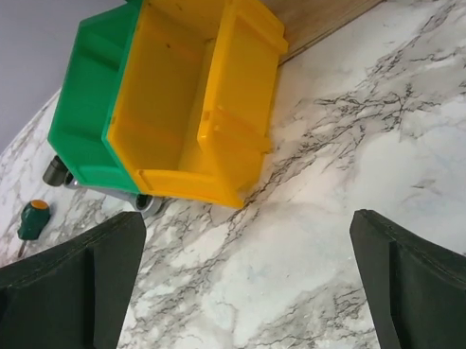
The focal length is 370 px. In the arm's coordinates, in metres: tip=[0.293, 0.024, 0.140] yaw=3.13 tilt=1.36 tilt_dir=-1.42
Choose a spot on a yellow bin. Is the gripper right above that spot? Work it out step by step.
Yellow bin: at (188, 129)
Where the gripper would land: (371, 266)
Offset right in the picture ≈ -0.163 m
Offset up in the picture ≈ 0.154 m
Picture right, in the arm's axes = (cos(yaw), sin(yaw)) = (cos(3.13), sin(3.13)) = (-1.000, 0.012)
Picture up, in the arm's axes = (-sin(yaw), cos(yaw)) = (-0.012, -1.000)
Move = offset right × picture right + offset up × picture up = -0.163 × (-1.000, 0.012) + 0.154 × (-0.012, -1.000) = (0.161, -0.156) m
Goal = tip + move = (0.293, 0.024) + (0.161, -0.156) = (0.454, -0.132) m
Length of the move = √(0.161² + (-0.156)²) = 0.224 m
Lined up (within 0.02 m)? 0.224 ≥ 0.02, so no
